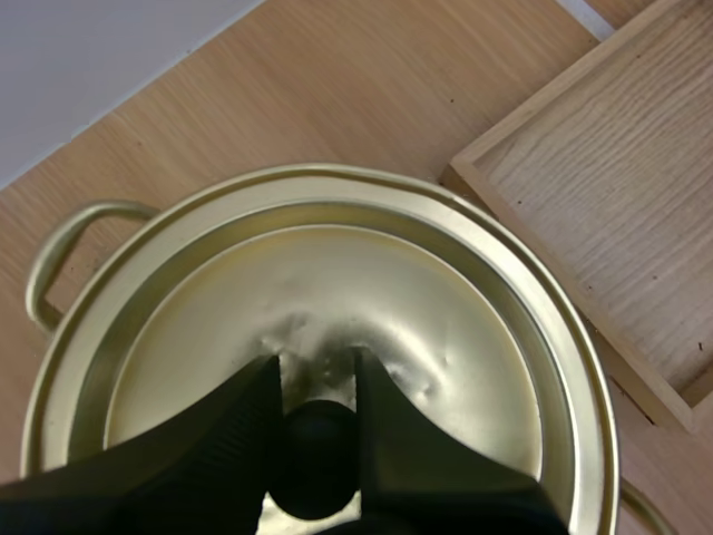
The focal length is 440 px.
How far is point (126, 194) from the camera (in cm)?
23.1
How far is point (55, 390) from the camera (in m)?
0.129
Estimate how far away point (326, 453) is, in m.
0.113
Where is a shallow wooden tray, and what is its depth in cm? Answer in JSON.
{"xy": [595, 172], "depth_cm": 22.0}
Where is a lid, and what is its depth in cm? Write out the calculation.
Position in the image: (301, 262)
Edges: (72, 307), (597, 364)
Span in the image = sqrt((597 - 72)^2 + (364 - 307)^2) = 528 px
True span ≈ 16.7 cm
Depth = focal length * true span / span in the image = 440 * 16.7 / 528 = 13.9 cm
